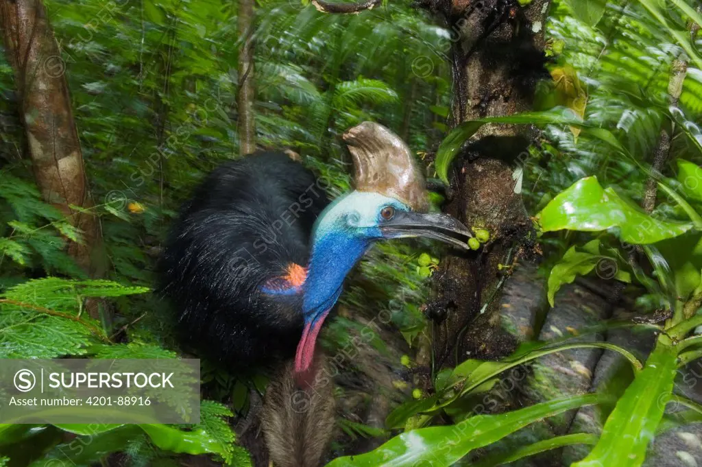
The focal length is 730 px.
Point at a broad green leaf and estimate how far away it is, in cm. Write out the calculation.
Location: (460, 436)
Edges: (329, 465), (603, 396)
Apparent span = √((603 − 329)² + (465 − 396)²) = 283 px
Actual span ≈ 45.0 cm
Depth = focal length × actual span ÷ apparent span = 730 × 45.0 ÷ 283 = 116.1 cm
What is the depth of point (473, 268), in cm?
135.2
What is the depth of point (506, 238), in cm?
131.9
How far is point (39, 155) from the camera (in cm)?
156.9
